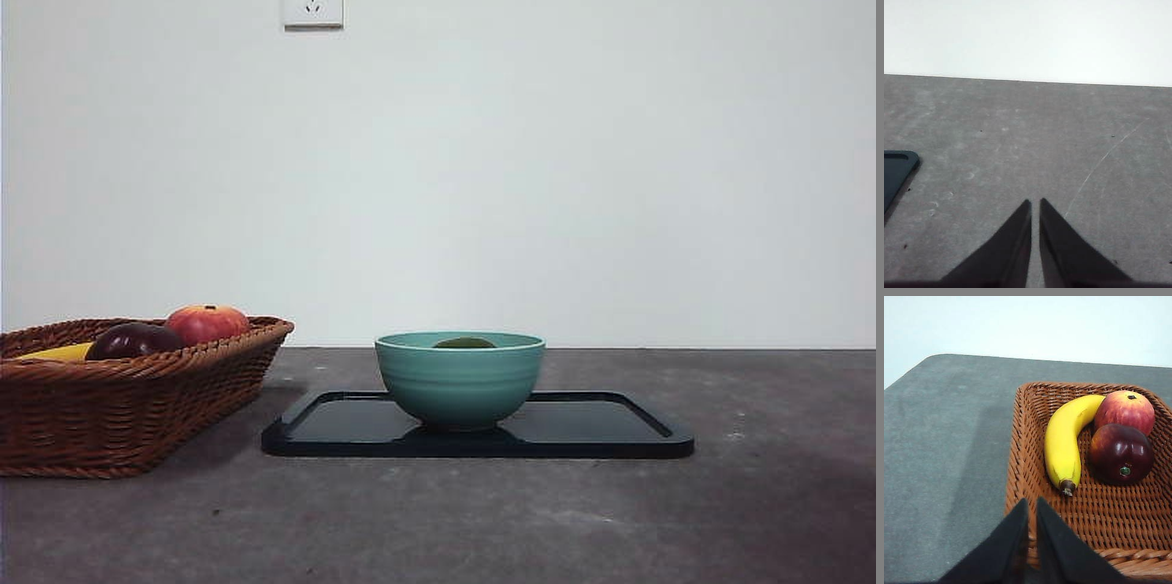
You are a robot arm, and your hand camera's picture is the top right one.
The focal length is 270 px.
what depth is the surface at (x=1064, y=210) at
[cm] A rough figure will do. 31 cm
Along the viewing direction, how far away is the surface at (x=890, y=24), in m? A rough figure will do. 0.66 m
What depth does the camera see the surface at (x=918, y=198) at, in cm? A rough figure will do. 32 cm
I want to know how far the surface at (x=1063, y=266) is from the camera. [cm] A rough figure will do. 7 cm
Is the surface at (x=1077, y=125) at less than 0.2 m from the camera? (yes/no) no
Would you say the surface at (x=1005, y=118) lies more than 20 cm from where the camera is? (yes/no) yes
